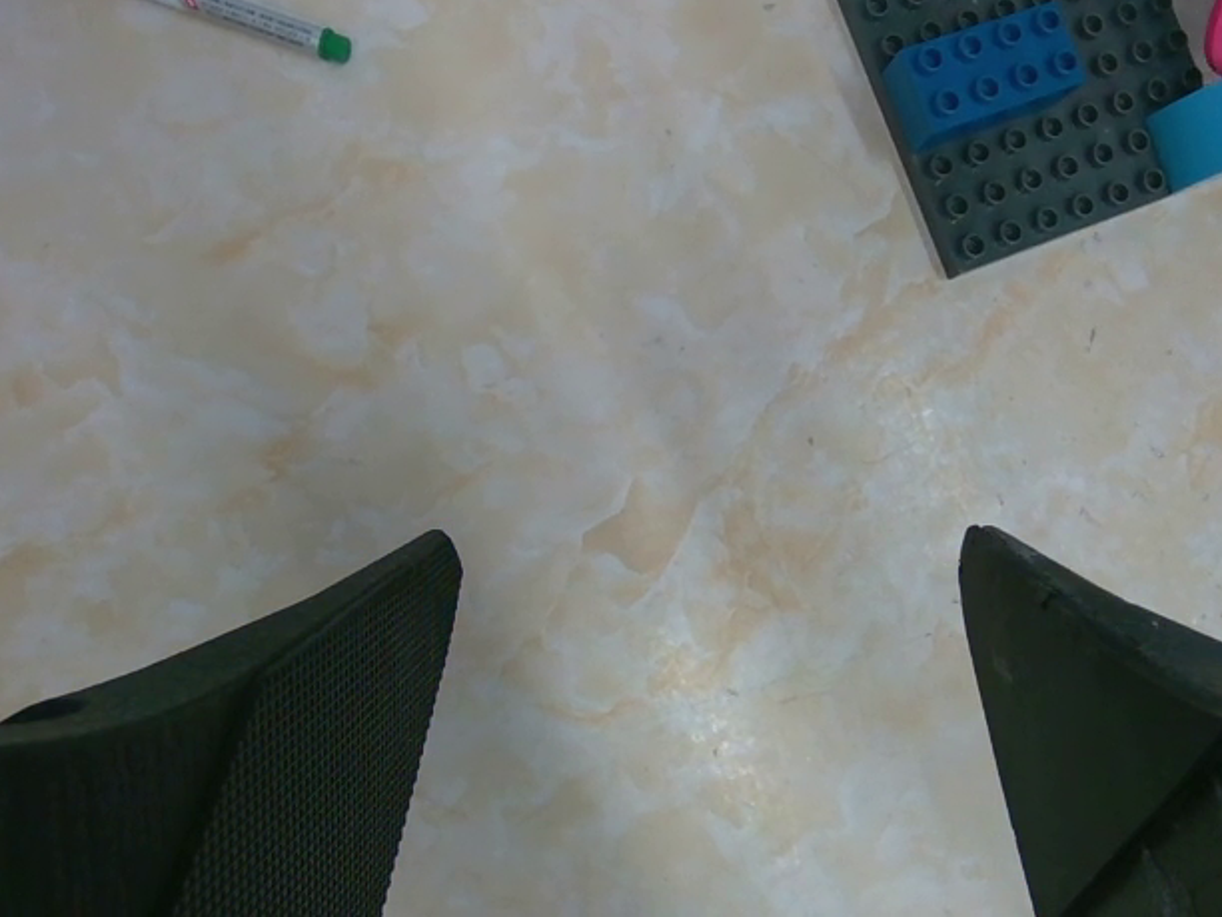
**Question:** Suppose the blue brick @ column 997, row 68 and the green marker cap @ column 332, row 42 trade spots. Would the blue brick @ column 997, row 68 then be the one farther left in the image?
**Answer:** yes

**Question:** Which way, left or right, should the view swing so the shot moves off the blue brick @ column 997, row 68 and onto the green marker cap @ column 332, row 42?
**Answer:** left

